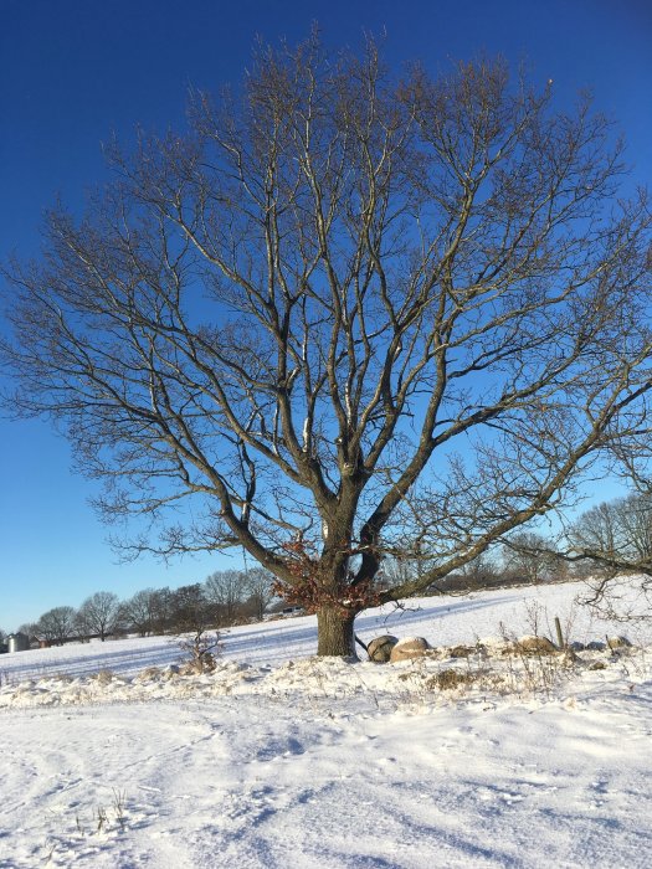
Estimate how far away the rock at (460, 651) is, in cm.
1010.2
